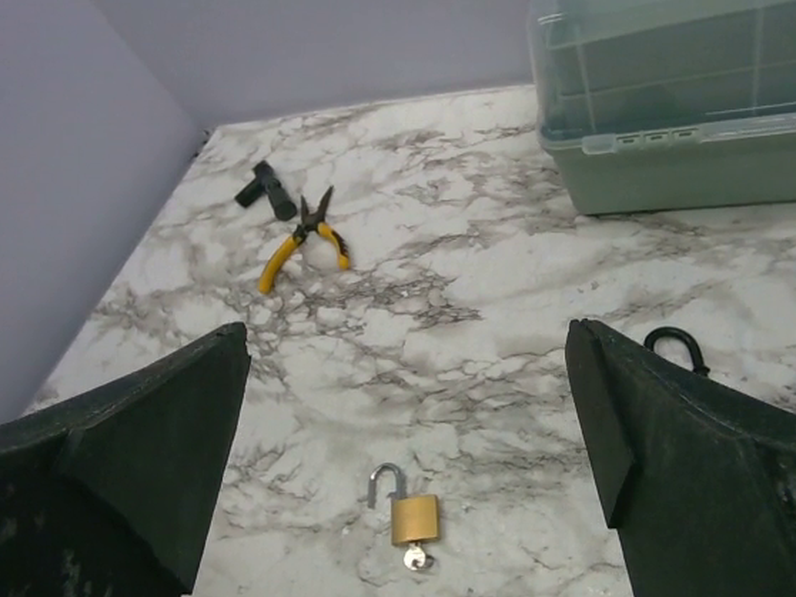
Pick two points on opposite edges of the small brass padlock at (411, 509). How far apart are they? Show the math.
Real span ≈ 4.0 cm
Edge pixels: (391, 523), (436, 495)
Span in the image = √((436 - 391)² + (523 - 495)²) = 53 px
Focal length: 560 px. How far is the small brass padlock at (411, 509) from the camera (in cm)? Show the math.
Depth = focal length × real span / span in the image = 560 × 4.0 / 53 = 42.3 cm
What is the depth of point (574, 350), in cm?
15.8
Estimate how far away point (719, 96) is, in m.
0.392
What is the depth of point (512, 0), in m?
0.622
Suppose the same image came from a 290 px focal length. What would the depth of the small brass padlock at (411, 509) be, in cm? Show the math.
Depth = focal length × real span / span in the image = 290 × 4.0 / 53 = 21.9 cm
